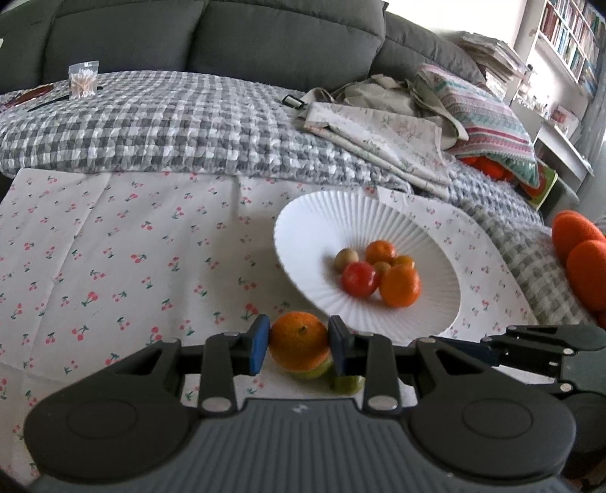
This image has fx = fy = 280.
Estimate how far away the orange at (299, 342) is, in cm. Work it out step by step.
Actual span ≈ 3.1 cm
Opposite edges: (299, 311), (299, 371)
Span in pixels = 371 − 311 = 60 px
Distance = focal length × actual span ÷ span in pixels = 280 × 3.1 ÷ 60 = 14.5 cm
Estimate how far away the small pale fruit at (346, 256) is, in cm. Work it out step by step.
Actual span ≈ 2.7 cm
Opposite edges: (334, 265), (355, 251)
Span in pixels = √((355 − 334)² + (265 − 251)²) = 25 px
Distance = focal length × actual span ÷ span in pixels = 280 × 2.7 ÷ 25 = 30.2 cm
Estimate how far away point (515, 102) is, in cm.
104.7
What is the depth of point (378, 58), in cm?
75.9
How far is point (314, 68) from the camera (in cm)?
71.8
